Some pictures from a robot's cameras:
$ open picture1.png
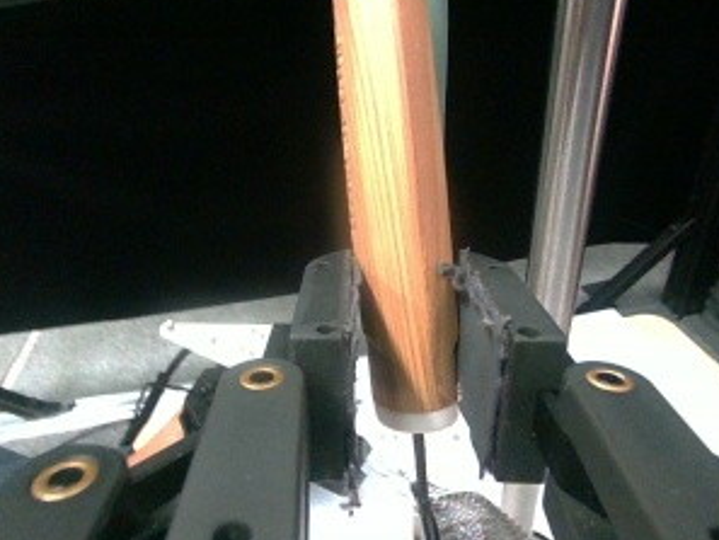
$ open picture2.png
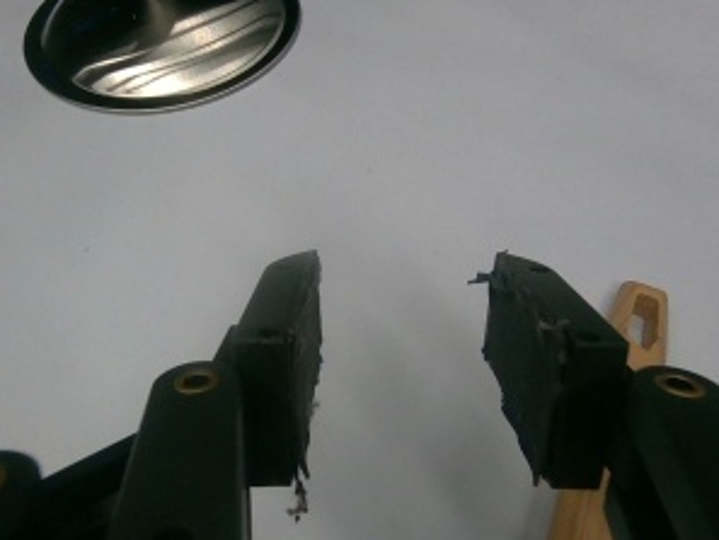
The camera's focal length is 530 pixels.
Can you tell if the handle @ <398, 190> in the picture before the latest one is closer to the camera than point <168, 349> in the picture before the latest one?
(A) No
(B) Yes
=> (B)
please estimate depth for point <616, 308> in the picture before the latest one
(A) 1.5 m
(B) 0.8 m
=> (A)
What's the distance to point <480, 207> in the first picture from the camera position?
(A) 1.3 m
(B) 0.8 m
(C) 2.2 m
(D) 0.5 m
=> (A)
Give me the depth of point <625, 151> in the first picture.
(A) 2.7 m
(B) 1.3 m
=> (B)
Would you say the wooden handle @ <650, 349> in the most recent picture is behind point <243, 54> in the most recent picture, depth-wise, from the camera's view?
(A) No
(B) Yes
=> (A)
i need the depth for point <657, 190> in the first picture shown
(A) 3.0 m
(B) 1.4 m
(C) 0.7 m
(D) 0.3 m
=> (B)
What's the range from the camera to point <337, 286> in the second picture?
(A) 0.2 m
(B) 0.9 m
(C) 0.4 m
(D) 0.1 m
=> (A)
